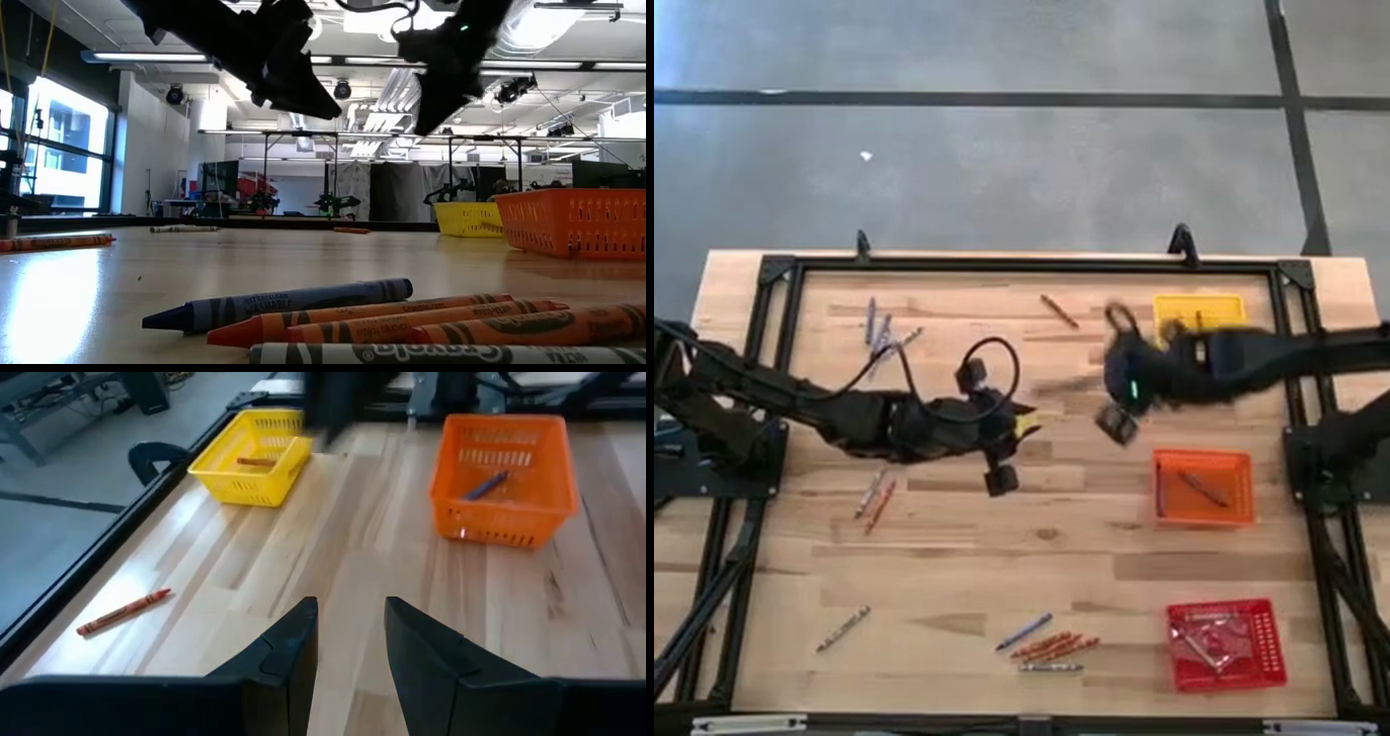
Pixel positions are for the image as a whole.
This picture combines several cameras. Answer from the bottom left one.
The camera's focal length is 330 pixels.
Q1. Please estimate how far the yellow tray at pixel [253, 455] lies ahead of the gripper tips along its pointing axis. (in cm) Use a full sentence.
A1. The fingertips would come level with the yellow tray at pixel [253, 455] after a forward move of 40.5 cm.

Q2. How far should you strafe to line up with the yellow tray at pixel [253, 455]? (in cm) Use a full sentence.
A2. The left/right displacement of the yellow tray at pixel [253, 455] relative to the tool tip is 11.8 cm to the left.

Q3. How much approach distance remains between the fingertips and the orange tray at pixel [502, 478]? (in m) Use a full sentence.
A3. The axial distance from the jaws to the orange tray at pixel [502, 478] is 0.271 m.

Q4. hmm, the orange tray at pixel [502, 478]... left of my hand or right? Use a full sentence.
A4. Relative to the end effector, the orange tray at pixel [502, 478] falls on the right.

